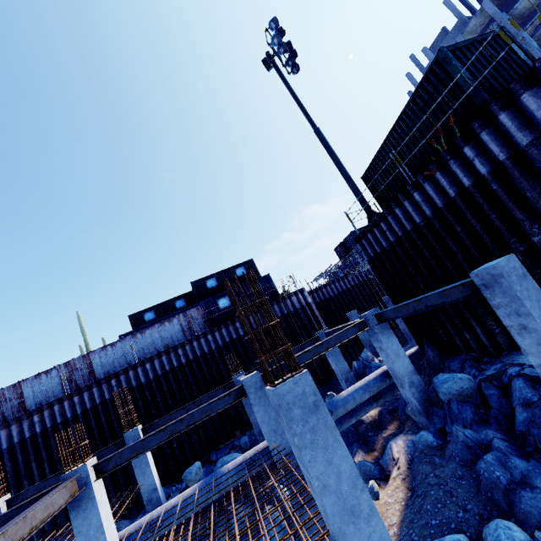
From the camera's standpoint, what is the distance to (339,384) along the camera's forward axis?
706 inches

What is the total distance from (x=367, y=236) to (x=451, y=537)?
9.79 meters

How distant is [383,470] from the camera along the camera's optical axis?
891cm

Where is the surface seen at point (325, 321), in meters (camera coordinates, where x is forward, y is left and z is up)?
(24.06, -4.85, -4.55)

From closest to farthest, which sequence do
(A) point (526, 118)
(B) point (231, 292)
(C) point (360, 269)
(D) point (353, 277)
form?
1. (B) point (231, 292)
2. (A) point (526, 118)
3. (C) point (360, 269)
4. (D) point (353, 277)

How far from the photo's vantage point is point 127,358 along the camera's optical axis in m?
18.7

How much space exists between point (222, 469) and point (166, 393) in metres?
8.36

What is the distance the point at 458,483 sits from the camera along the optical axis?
614 cm

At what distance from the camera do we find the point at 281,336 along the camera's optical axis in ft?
14.0

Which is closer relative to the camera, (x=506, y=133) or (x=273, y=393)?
(x=273, y=393)

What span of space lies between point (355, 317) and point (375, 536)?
1799 centimetres

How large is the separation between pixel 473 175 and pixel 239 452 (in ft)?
53.9

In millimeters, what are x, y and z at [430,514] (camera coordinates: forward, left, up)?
(5984, -3544, -5395)

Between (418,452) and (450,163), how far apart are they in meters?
8.39

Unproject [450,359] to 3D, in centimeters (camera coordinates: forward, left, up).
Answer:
(999, -667, -329)

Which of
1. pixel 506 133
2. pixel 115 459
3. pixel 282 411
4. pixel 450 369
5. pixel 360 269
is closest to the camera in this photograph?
pixel 282 411

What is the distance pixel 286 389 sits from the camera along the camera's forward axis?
150 inches

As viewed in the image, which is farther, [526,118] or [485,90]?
[485,90]

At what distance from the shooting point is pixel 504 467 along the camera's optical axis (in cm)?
570

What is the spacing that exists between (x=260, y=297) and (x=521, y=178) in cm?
692

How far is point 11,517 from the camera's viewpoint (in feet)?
21.7

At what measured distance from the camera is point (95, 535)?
21.6ft
